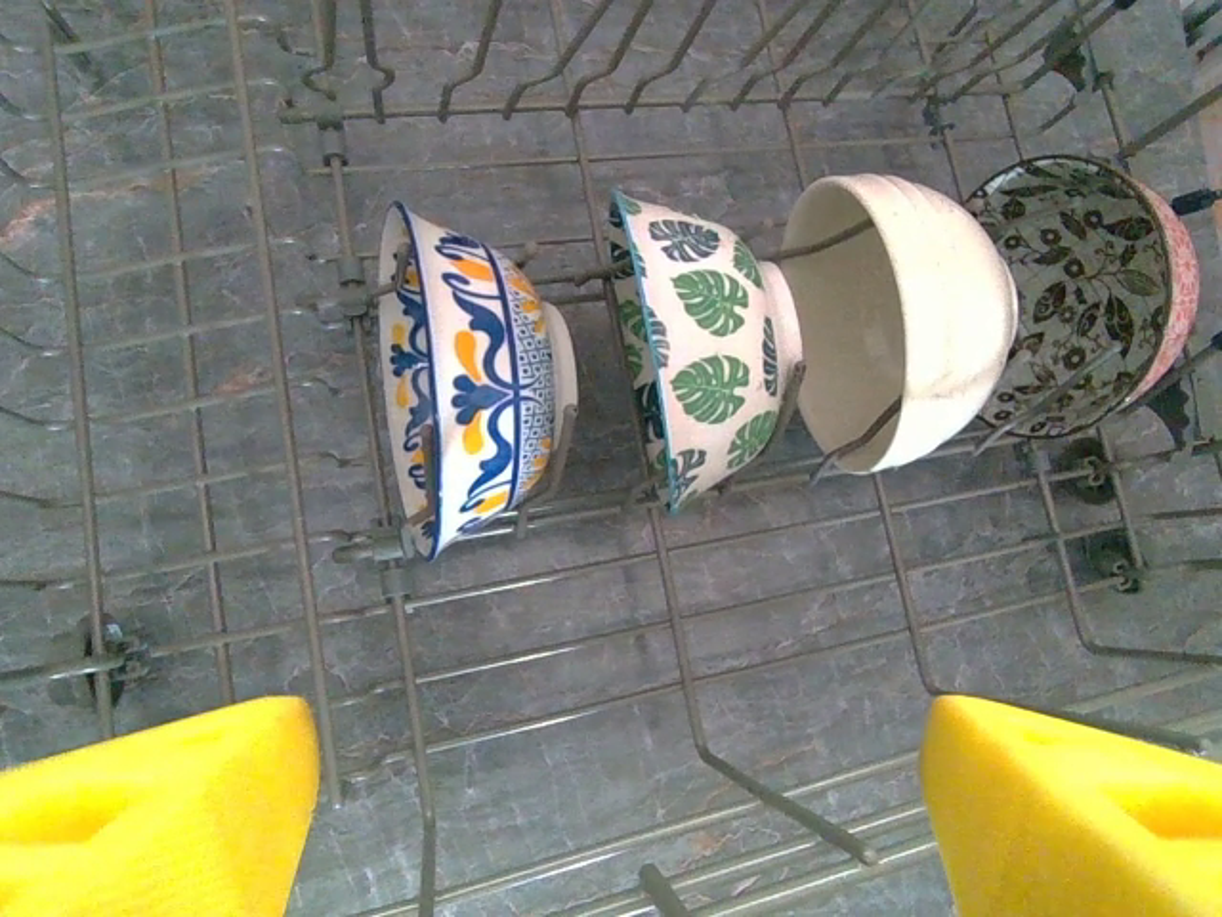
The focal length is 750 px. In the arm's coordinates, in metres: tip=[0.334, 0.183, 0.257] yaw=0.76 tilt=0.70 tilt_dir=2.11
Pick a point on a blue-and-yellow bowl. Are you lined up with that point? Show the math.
Blue-and-yellow bowl: pixel (468, 392)
Going straight down, the gripper lands at: (519, 656)
Gap right in the image ≈ -0.024 m
Gap up in the image ≈ 0.078 m
Image right, in the arm's axes = (cos(yaw), sin(yaw)) = (cos(0.76), sin(0.76)) = (0.725, 0.689)
Image up, in the arm's axes = (-sin(yaw), cos(yaw)) = (-0.689, 0.725)
Move = gap right × image right + gap up × image up = -0.024 × (0.725, 0.689) + 0.078 × (-0.689, 0.725) = (-0.071, 0.040) m
New position = tip + move = (0.334, 0.183) + (-0.071, 0.040) = (0.263, 0.223) m
Distance to move = √((-0.071)² + 0.040²) = 0.081 m
Lined up (within 0.02 m)? 0.081 ≥ 0.02, so no
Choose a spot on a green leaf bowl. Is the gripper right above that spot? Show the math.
Green leaf bowl: pixel (695, 344)
Going straight down, the gripper lands at: (519, 656)
Gap right in the image ≈ 0.044 m
Gap up in the image ≈ 0.097 m
Image right, in the arm's axes = (cos(yaw), sin(yaw)) = (cos(0.76), sin(0.76)) = (0.725, 0.689)
Image up, in the arm's axes = (-sin(yaw), cos(yaw)) = (-0.689, 0.725)
Move = gap right × image right + gap up × image up = 0.044 × (0.725, 0.689) + 0.097 × (-0.689, 0.725) = (-0.035, 0.101) m
New position = tip + move = (0.334, 0.183) + (-0.035, 0.101) = (0.299, 0.284) m
Distance to move = √((-0.035)² + 0.101²) = 0.107 m
Lined up (within 0.02 m)? 0.107 ≥ 0.02, so no
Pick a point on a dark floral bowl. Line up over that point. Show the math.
Dark floral bowl: pixel (1081, 287)
Going straight down, the gripper lands at: (519, 656)
Gap right in the image ≈ 0.250 m
Gap up in the image ≈ 0.165 m
Image right, in the arm's axes = (cos(yaw), sin(yaw)) = (cos(0.76), sin(0.76)) = (0.725, 0.689)
Image up, in the arm's axes = (-sin(yaw), cos(yaw)) = (-0.689, 0.725)
Move = gap right × image right + gap up × image up = 0.250 × (0.725, 0.689) + 0.165 × (-0.689, 0.725) = (0.068, 0.292) m
New position = tip + move = (0.334, 0.183) + (0.068, 0.292) = (0.402, 0.475) m
Distance to move = √(0.068² + 0.292²) = 0.300 m
Lined up to begin with (within 0.02 m)? 0.300 ≥ 0.02, so no
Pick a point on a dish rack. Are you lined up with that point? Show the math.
Dish rack: pixel (575, 109)
Going straight down, the gripper lands at: (519, 656)
Gap right in the image ≈ 0.019 m
Gap up in the image ≈ 0.266 m
Image right, in the arm's axes = (cos(yaw), sin(yaw)) = (cos(0.76), sin(0.76)) = (0.725, 0.689)
Image up, in the arm's axes = (-sin(yaw), cos(yaw)) = (-0.689, 0.725)
Move = gap right × image right + gap up × image up = 0.019 × (0.725, 0.689) + 0.266 × (-0.689, 0.725) = (-0.169, 0.206) m
New position = tip + move = (0.334, 0.183) + (-0.169, 0.206) = (0.165, 0.389) m
Distance to move = √((-0.169)² + 0.206²) = 0.266 m
Lined up (within 0.02 m)? 0.266 ≥ 0.02, so no
